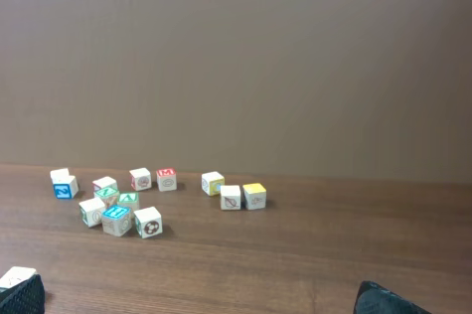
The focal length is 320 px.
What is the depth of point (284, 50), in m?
0.534
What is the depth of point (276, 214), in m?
0.496
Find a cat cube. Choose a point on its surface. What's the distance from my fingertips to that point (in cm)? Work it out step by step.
Where the fingertips would meet: pixel (198, 296), depth ≈ 9.5 cm
Cat cube: pixel (254, 189), depth ≈ 50.8 cm
Ahead = object depth - fingertip depth = 50.8 - 9.5 = 41.3 cm
Right of the fingertips ≈ 8.7 cm
Down from the fingertips ≈ -1.8 cm
Straight-line distance = sqrt(ahead^2 + right^2 + down^2) = sqrt(41.3^2 + 8.7^2 + (-1.8)^2) = 42.2 cm
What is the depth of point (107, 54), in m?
0.580
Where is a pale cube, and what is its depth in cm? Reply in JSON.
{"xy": [18, 271], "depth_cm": 34.5}
